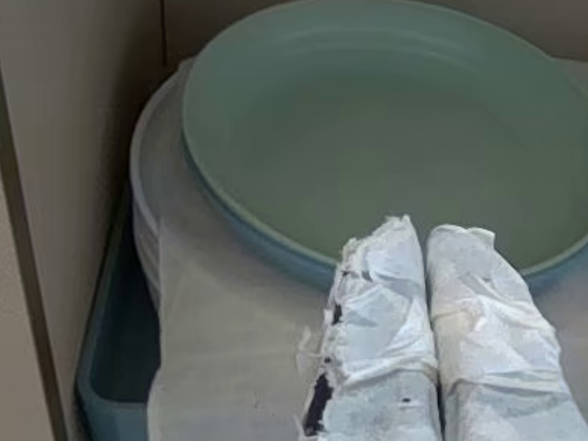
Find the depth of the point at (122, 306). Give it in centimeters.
It's 39.7 cm away.
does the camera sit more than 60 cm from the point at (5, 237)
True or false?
false
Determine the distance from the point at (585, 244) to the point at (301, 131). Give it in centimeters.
14.0 cm
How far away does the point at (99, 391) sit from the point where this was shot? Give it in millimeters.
Estimated at 365 mm.
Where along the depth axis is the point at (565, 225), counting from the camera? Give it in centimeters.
Estimated at 42.1 cm.
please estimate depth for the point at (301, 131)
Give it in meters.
Depth: 0.461 m.
